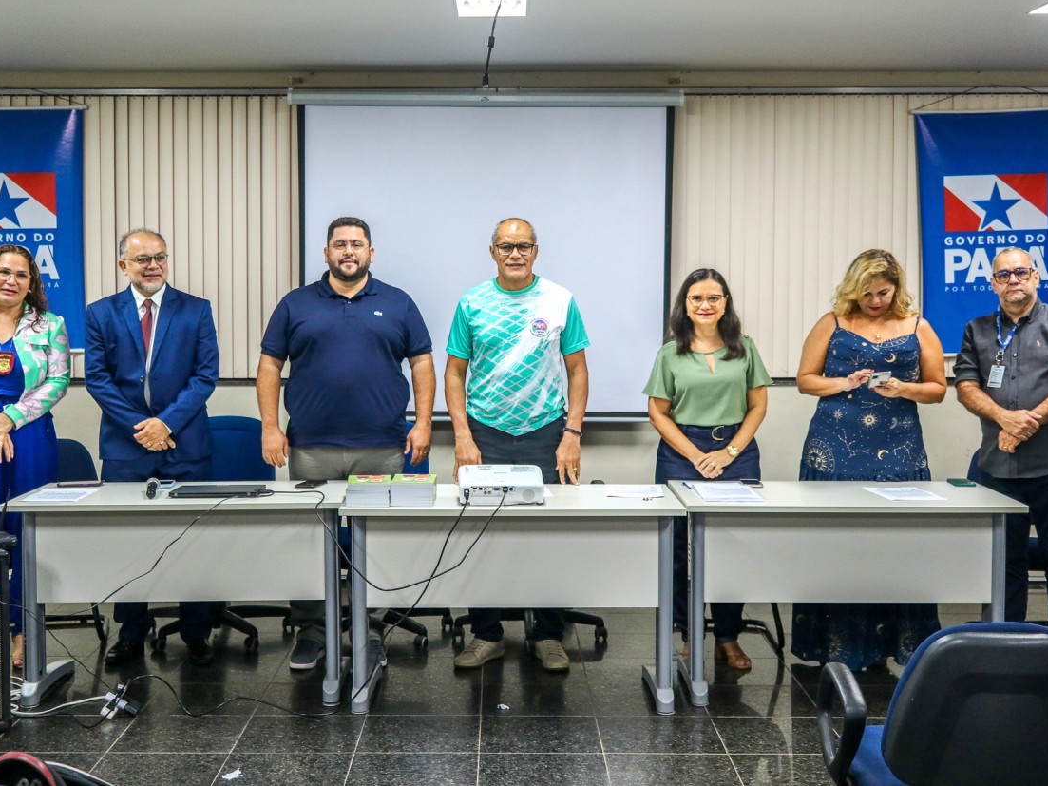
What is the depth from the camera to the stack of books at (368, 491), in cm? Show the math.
Edge pixels: (345, 491), (389, 491)
Physical span parallel to the image plane ≈ 15.5 cm
Span in the image = 389 − 345 = 44 px
Focal length ≈ 900 px
Distance = focal length × physical span ÷ span in the image = 900 × 15.5 ÷ 44 = 317.0 cm
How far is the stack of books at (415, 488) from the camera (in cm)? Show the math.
Edge pixels: (389, 490), (436, 490)
Physical span parallel to the image plane ≈ 16.5 cm
Span in the image = 436 − 389 = 47 px
Distance = focal length × physical span ÷ span in the image = 900 × 16.5 ÷ 47 = 316.0 cm
